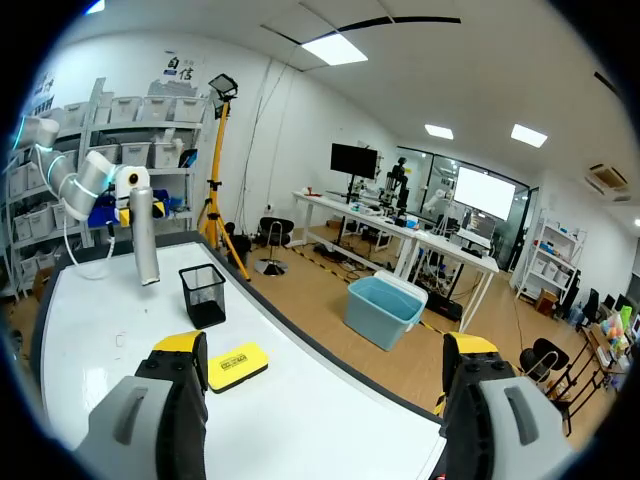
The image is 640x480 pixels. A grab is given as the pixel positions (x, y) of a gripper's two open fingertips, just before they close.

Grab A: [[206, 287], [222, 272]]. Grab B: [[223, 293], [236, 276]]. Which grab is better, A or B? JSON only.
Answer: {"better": "A", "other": "finger_hits_object"}

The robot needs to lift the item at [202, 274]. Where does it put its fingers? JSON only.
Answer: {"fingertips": [[184, 300], [225, 287]]}

